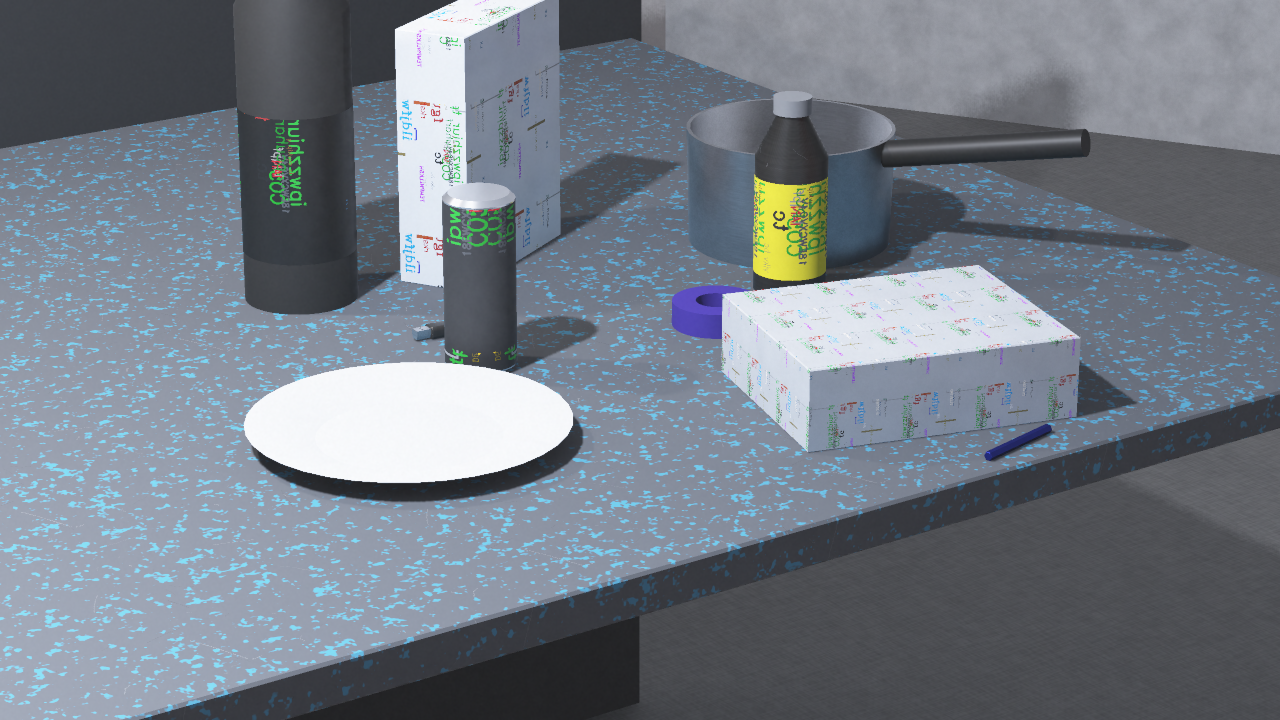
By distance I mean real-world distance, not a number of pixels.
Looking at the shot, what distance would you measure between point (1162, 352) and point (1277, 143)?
3169 mm

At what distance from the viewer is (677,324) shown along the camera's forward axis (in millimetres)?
2435

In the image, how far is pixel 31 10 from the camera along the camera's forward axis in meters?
2.860

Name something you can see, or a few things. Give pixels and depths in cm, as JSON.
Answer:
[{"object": "plug", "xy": [429, 331], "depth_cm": 241.4}, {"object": "can", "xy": [480, 276], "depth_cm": 231.2}]

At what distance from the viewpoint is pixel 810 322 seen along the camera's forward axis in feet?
7.468

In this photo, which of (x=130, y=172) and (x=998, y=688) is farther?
(x=998, y=688)

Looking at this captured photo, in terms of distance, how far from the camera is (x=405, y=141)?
2.499m

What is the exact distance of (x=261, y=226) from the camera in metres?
2.452

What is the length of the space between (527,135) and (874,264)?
0.297 metres

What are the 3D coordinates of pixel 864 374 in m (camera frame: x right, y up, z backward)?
(0.153, -0.010, -2.201)

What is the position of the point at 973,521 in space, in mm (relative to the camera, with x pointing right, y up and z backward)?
(413, -200, -3991)

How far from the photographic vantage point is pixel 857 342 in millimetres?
2238

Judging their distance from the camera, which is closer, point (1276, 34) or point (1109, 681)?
point (1109, 681)

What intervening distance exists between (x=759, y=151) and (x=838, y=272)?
0.137 meters

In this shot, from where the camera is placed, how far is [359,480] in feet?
6.949

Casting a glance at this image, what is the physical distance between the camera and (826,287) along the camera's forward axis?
2347mm

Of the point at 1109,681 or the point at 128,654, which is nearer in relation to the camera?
the point at 128,654

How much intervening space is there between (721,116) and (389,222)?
0.952 feet
